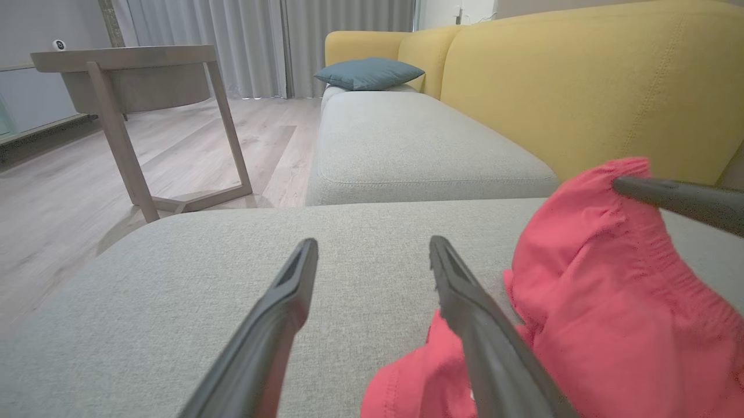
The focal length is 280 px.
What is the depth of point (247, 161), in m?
1.563
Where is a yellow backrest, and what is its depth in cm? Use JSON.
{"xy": [605, 83], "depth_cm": 54.3}
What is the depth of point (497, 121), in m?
0.936
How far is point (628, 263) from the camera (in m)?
0.161
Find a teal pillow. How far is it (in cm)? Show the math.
Pixel: (375, 73)
Endpoints: (316, 73), (424, 73)
Apparent size = 424 - 316 = 108 px
True size: about 63.6 cm
Depth = focal length * true size / apparent size = 280 * 63.6 / 108 = 164.9 cm
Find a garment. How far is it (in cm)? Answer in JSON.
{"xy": [631, 332], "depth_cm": 14.0}
